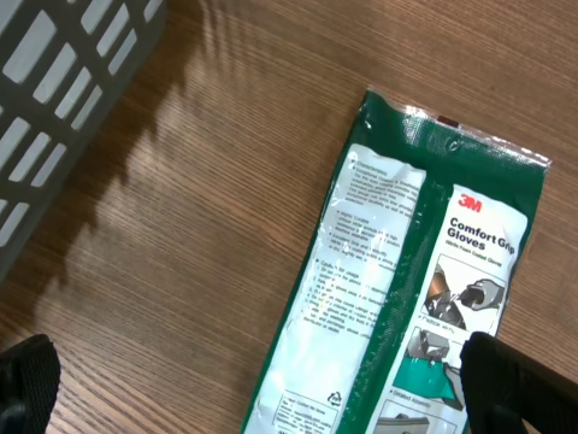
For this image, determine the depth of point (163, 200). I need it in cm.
~25.2 cm
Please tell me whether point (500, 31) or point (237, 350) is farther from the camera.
point (500, 31)
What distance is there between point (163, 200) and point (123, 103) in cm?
~7.2 cm
